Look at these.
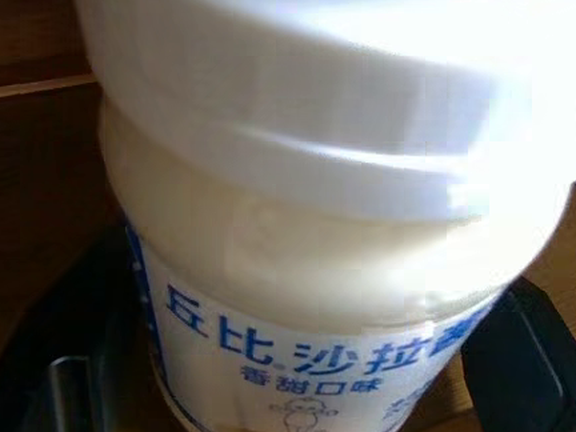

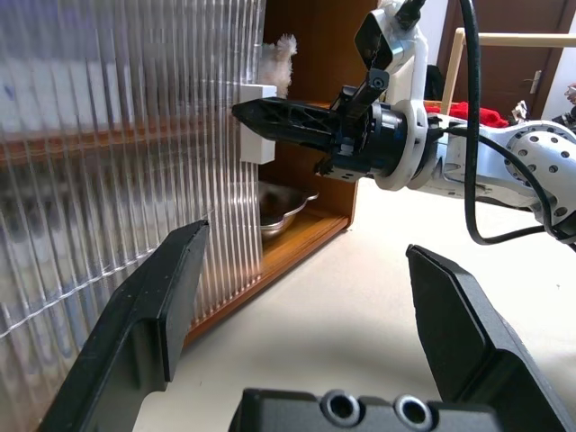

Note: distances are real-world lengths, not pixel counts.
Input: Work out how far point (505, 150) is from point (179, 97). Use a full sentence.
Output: Point (179, 97) lies at a distance from point (505, 150) of about 21.1 cm.
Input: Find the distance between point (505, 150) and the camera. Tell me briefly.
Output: From the lens, point (505, 150) is about 23.4 cm away.
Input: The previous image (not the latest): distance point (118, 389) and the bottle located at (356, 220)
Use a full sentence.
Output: distance from point (118, 389) to the bottle located at (356, 220) is roughly 5.3 cm
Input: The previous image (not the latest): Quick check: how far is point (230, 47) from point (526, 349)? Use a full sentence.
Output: A straight line from point (230, 47) to point (526, 349) would be 6.4 cm long.
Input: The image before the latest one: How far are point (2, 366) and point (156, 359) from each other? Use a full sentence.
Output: Point (156, 359) lies at a distance from point (2, 366) of about 2.4 cm.
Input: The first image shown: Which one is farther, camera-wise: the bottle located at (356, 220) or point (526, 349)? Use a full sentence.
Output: Between the bottle located at (356, 220) and point (526, 349), the greater distance from the camera belongs to point (526, 349).
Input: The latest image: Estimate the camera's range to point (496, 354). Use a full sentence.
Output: Relative to the camera, point (496, 354) sits at a depth of 6.8 cm.
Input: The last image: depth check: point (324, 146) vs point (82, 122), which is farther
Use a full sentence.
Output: Of point (324, 146) and point (82, 122), the more remote from the camera is point (324, 146).
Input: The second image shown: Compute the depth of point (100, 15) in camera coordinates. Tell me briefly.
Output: Point (100, 15) has a depth from the camera of 15.9 cm.
